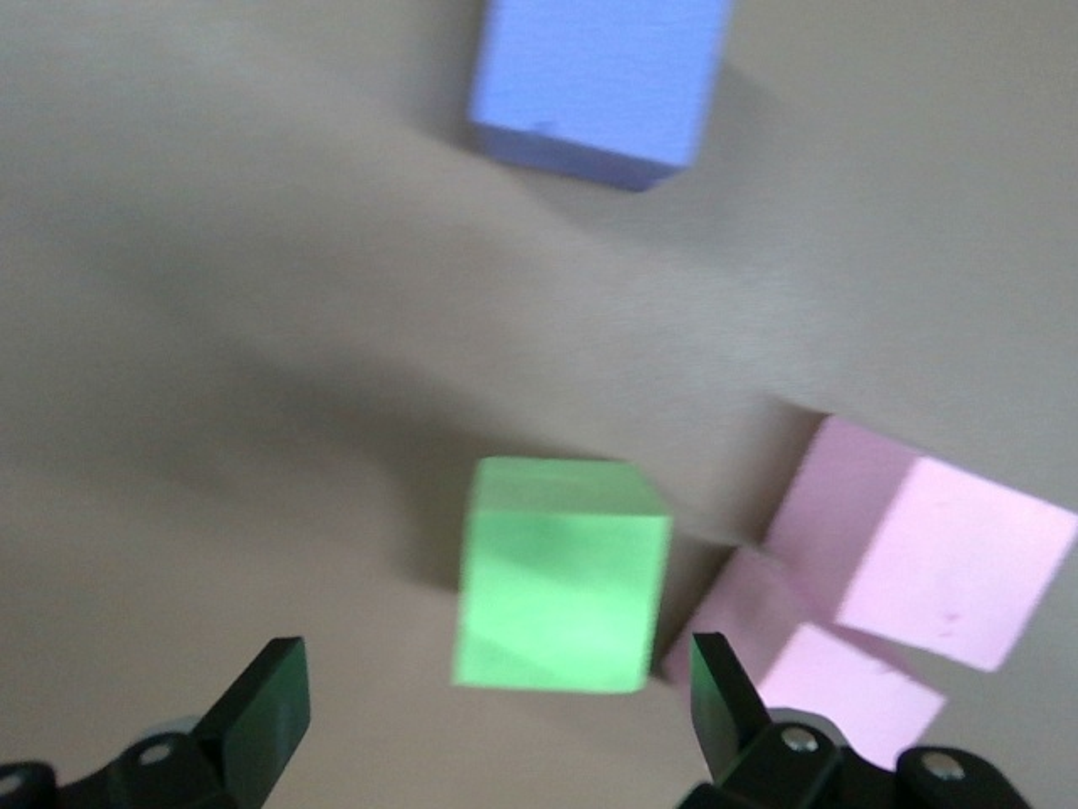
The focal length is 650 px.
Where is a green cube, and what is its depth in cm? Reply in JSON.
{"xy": [561, 575], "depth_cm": 20.1}
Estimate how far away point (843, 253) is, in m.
0.245
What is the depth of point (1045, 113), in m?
0.239
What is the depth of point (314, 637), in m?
0.261
